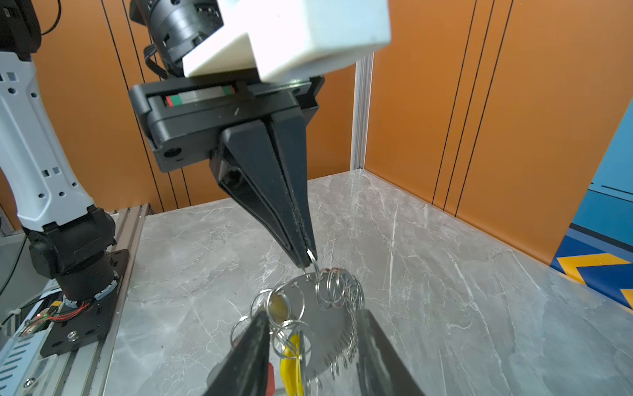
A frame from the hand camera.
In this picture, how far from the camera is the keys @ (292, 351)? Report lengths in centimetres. Approximately 13.6cm
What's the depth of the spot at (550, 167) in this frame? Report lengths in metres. Approximately 0.455m
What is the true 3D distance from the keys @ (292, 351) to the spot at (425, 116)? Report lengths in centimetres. Approximately 68.6cm
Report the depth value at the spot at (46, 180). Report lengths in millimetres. Approximately 295mm
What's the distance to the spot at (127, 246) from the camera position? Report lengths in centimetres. Approximately 51.1cm
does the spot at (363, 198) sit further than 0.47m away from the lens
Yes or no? Yes
